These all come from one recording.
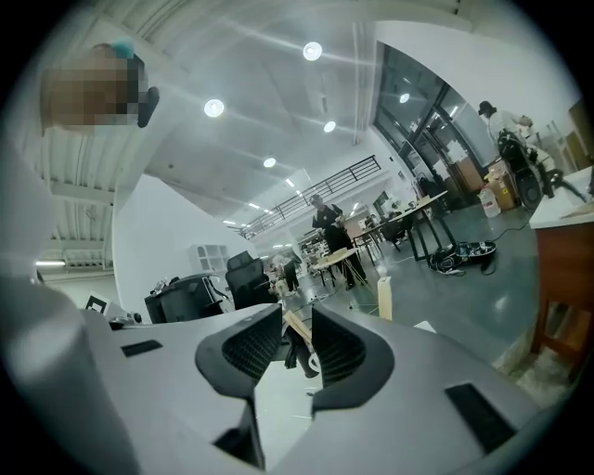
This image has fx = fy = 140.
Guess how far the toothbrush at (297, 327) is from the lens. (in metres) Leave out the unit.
0.3
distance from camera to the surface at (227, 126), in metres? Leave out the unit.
3.8
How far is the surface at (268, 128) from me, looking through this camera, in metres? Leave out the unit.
4.5
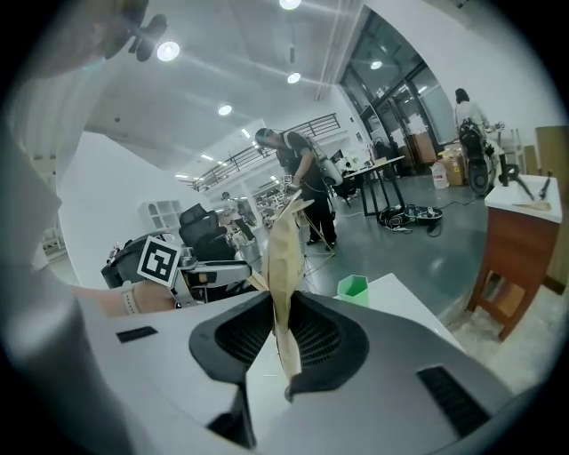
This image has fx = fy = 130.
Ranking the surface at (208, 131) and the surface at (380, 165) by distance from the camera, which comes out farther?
surface at (208, 131)
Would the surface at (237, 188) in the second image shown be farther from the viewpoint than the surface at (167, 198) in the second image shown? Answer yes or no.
yes
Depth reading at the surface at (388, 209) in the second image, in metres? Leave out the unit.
1.6
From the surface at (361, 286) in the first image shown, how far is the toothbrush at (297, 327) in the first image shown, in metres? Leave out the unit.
2.1
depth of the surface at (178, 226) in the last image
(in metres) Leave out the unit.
2.6
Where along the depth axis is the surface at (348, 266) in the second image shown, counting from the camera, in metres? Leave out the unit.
1.2
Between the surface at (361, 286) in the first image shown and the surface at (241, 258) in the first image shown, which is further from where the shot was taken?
surface at (361, 286) in the first image shown
